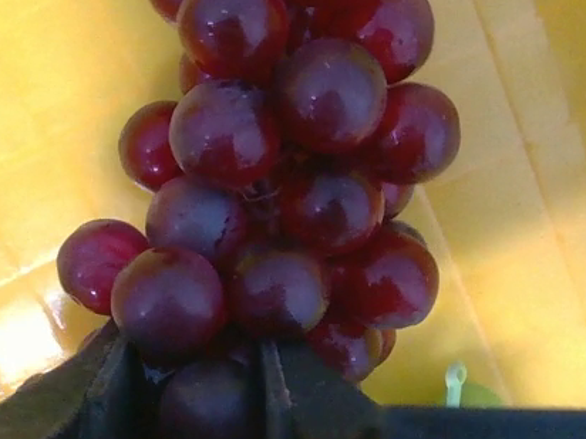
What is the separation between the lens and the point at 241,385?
107mm

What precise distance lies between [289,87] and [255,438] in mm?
61

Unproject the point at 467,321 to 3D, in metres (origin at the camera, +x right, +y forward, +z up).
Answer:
(0.047, 0.171, -0.028)

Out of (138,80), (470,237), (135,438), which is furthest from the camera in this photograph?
(470,237)

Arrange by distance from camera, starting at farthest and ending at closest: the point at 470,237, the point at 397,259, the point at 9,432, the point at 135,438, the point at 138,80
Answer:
the point at 470,237 > the point at 138,80 > the point at 397,259 > the point at 135,438 > the point at 9,432

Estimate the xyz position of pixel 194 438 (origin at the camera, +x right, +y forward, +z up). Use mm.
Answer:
(-17, 102, -37)

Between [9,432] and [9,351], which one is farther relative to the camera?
[9,351]

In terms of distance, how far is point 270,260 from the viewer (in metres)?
0.11

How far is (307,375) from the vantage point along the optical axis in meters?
0.10

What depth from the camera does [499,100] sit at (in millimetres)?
153

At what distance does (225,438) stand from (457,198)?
0.290 feet

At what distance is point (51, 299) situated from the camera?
0.514 ft

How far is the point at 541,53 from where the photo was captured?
15.1 cm

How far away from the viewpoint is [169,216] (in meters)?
0.11

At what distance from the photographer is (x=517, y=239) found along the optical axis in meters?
0.17

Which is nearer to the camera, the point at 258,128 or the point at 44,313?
the point at 258,128

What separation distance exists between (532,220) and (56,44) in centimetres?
12.5

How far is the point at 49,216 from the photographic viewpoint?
0.15 m

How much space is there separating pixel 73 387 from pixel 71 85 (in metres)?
0.08

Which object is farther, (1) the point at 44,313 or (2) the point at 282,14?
(1) the point at 44,313

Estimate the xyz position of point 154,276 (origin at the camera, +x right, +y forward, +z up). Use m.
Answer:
(-0.024, 0.105, -0.010)

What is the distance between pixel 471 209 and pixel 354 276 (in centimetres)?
5.4
